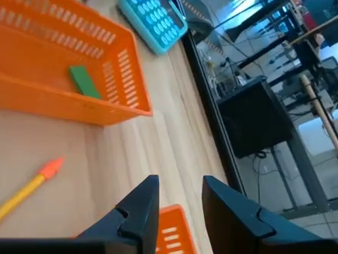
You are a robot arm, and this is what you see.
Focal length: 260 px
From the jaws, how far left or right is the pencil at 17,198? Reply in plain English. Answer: Lining my fingers up with the pencil at 17,198 takes a sideways move of 11.5 cm to the left.
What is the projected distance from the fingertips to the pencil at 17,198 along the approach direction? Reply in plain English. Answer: Along the gripper's pointing direction, the pencil at 17,198 lies ahead of the fingertips by 6.4 cm.
